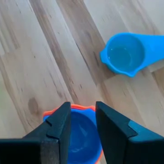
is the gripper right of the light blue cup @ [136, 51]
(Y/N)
N
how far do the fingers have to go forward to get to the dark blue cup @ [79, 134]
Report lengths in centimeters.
7.5 cm
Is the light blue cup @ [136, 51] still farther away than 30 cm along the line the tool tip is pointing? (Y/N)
N
